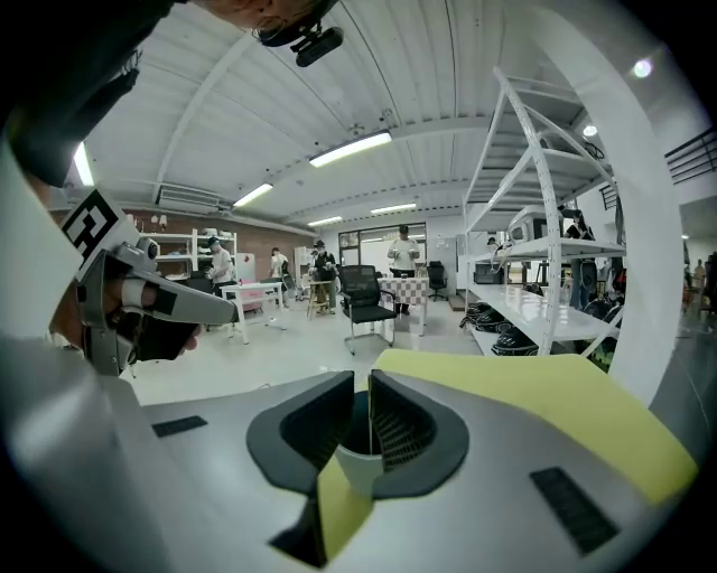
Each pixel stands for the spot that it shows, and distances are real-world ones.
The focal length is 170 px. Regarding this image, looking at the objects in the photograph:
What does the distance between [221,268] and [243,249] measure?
237.8 centimetres

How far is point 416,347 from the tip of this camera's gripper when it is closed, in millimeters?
2006

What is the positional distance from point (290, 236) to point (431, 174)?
466.8cm

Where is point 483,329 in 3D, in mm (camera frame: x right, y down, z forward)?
(1398, 465, 1627)

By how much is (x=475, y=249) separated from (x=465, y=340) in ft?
12.523

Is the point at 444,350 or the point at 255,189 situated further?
the point at 255,189

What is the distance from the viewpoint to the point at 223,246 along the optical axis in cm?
348.3

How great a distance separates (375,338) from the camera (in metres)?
2.229

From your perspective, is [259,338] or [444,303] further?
[444,303]

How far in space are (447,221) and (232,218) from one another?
244.78 inches

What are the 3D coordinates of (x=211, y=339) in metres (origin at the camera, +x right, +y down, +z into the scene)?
(-2.425, 0.847, 2.206)

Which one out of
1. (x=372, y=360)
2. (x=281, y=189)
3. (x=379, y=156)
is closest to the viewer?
(x=372, y=360)

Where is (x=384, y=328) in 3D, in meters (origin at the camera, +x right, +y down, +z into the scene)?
(0.394, 0.610, 2.506)

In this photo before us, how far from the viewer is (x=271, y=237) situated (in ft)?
16.382

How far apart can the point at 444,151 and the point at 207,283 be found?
4.777 metres

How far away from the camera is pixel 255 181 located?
9.479 ft

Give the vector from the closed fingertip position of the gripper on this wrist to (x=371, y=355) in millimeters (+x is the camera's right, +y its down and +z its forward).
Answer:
(145, 682, 1672)

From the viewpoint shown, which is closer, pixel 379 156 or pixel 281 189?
pixel 379 156

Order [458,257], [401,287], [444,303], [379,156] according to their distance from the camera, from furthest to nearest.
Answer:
1. [458,257]
2. [444,303]
3. [379,156]
4. [401,287]

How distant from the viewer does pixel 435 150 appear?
7.386 feet

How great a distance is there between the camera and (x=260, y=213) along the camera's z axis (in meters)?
4.459

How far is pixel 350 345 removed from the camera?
2028mm

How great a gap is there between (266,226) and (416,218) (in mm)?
4618

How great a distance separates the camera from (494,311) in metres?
1.622

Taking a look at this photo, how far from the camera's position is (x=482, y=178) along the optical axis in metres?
1.346

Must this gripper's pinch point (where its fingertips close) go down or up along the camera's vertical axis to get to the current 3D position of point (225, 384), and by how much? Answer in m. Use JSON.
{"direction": "down", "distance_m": 0.864}

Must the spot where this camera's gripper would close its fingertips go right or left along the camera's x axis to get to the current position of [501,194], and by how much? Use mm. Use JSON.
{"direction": "right", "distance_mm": 953}
